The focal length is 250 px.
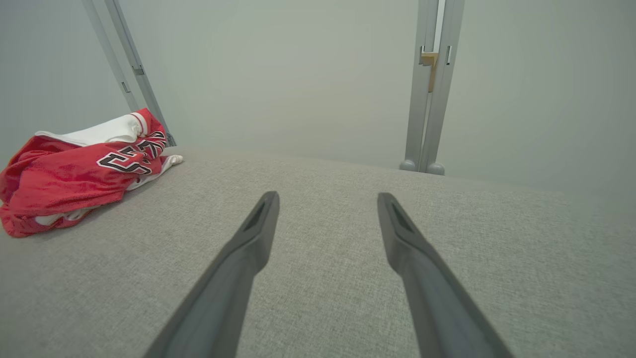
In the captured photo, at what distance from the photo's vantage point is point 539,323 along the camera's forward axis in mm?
152

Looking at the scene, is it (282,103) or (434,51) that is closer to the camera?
(434,51)

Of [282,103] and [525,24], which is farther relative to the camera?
[282,103]

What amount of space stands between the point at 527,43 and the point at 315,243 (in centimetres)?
52.0

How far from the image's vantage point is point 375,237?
227 mm

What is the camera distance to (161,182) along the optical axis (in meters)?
0.37

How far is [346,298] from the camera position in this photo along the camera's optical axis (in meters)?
0.18

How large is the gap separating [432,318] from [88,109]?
3.364 feet

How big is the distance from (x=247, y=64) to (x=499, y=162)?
68.6 centimetres

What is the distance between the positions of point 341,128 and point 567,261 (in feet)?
1.75

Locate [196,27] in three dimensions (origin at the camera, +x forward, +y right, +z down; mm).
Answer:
(704, -355, -441)

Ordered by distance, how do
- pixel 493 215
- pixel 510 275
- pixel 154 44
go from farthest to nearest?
pixel 154 44 > pixel 493 215 > pixel 510 275

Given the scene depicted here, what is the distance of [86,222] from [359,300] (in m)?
0.35

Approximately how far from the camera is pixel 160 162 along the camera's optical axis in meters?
0.39

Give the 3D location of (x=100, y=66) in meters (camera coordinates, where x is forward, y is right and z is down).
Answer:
(0.737, -0.680, -0.348)

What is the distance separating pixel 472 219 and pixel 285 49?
582 millimetres

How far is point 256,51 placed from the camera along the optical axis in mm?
663

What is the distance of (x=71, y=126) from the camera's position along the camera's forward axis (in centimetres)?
70.0

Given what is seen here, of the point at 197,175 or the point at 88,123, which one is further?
the point at 88,123

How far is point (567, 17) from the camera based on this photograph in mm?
381

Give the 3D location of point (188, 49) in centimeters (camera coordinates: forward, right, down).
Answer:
(75.7, -40.7, -40.3)

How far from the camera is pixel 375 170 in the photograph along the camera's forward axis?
355 mm

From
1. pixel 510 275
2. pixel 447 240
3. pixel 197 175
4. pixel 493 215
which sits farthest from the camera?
pixel 197 175
